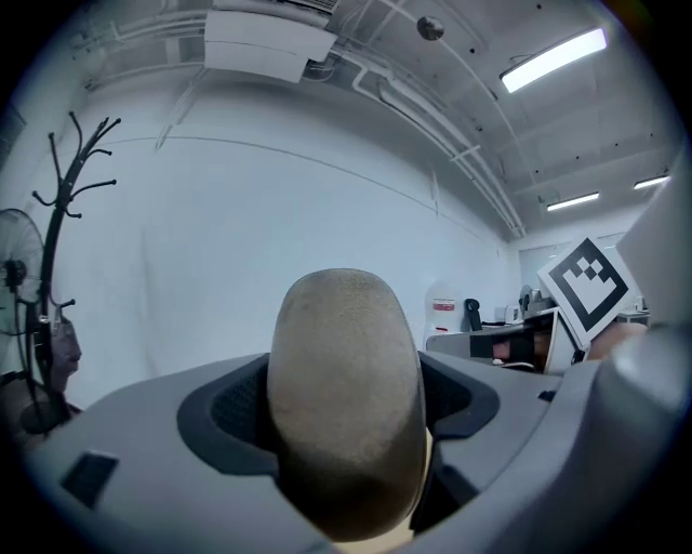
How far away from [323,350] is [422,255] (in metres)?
1.770

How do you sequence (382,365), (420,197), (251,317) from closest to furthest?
(382,365) < (251,317) < (420,197)

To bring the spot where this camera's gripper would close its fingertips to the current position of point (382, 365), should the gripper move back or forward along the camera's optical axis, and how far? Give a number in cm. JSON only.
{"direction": "back", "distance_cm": 3.4}

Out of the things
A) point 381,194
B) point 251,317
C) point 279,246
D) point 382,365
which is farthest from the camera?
point 381,194

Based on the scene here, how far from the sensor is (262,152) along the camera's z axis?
0.990m

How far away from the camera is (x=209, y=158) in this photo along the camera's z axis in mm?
811

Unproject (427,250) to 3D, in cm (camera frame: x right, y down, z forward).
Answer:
(89.2, -25.7, 169.9)

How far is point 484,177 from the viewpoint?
1924 mm

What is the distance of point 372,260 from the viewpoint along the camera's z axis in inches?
52.12

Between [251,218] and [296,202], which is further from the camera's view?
[296,202]

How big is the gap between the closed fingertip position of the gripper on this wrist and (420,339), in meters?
1.686

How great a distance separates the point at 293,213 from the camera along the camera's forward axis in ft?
3.492

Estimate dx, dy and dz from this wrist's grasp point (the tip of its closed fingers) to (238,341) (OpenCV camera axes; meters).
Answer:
(-0.643, 0.344, 0.717)

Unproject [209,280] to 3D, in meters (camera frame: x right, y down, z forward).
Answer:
(-0.796, 0.041, 0.793)

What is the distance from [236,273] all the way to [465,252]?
9.153ft

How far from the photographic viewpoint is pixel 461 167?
1.790m

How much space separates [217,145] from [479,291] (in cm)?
370.8

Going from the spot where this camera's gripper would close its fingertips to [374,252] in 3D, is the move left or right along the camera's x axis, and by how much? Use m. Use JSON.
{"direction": "right", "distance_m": 0.224}

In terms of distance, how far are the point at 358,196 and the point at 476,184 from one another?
2.236 m

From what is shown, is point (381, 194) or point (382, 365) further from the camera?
point (381, 194)

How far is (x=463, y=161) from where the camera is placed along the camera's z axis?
5.487 feet

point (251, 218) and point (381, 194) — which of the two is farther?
point (381, 194)

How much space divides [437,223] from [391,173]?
0.835 metres

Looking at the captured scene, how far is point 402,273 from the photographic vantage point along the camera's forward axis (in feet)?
4.827

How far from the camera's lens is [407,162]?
1.759 m

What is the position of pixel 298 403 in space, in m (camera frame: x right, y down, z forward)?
(-0.025, 0.067, 0.070)

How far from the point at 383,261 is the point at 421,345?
95.4 centimetres
